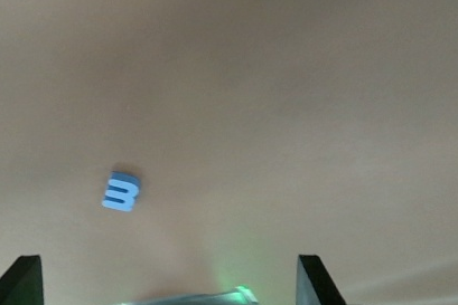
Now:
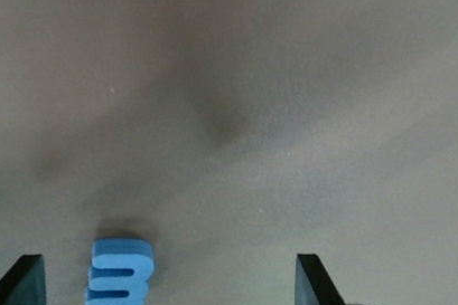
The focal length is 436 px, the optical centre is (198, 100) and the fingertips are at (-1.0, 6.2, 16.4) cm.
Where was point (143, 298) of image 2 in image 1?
[131, 206]
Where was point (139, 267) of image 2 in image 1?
[131, 190]
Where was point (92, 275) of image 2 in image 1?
[107, 188]
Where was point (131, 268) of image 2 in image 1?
[127, 189]
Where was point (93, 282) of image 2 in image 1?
[107, 191]
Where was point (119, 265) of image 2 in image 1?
[121, 186]
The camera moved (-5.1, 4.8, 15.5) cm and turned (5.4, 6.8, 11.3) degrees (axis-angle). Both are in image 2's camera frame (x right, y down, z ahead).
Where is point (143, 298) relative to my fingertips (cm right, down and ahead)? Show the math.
In image 1: (131, 206)
Lens distortion: small
Without the rotation = (131, 206) rotated by (-5.4, -6.8, -11.3) degrees = (102, 271)
Shift in x = 102 - 143 = -41 px
Pixels from centre = 102 - 198 = -96 px
Depth = (focal length * move right - pixels from centre * move ahead) / shift = (436 * (-5.1) - (-96) * 15.5) / (-41) = (-2223.6 - (-1488)) / (-41) = -735.6 / (-41) = 17.9 cm
Right of the camera = (x - centre x) * depth / focal length = (143 - 198) * 17.9 / 436 = -2.3 cm
Down from the camera = (y - centre y) * depth / focal length = (298 - 100) * 17.9 / 436 = 8.1 cm
From the fingertips = (right, down, depth) - fingertips = (-2.3, 8.1, 17.9) - (-1.0, 6.2, 16.4) = (-1.3, 1.9, 1.5) cm
Would closing now pinch that exact spot? no
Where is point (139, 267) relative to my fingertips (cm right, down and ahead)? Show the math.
In image 1: (131, 190)
Lens distortion: small
Without the rotation = (131, 190) rotated by (-5.4, -6.8, -11.3) degrees = (99, 254)
Shift in x = 99 - 139 = -40 px
Pixels from centre = 99 - 198 = -99 px
Depth = (focal length * move right - pixels from centre * move ahead) / shift = (436 * (-5.1) - (-99) * 15.5) / (-40) = (-2223.6 - (-1534.5)) / (-40) = -689.1 / (-40) = 17.2 cm
Right of the camera = (x - centre x) * depth / focal length = (139 - 198) * 17.2 / 436 = -2.3 cm
Down from the camera = (y - centre y) * depth / focal length = (267 - 100) * 17.2 / 436 = 6.6 cm
From the fingertips = (right, down, depth) - fingertips = (-2.3, 6.6, 17.2) - (-1.0, 6.2, 16.4) = (-1.3, 0.4, 0.8) cm
Would closing now pinch that exact spot? maybe
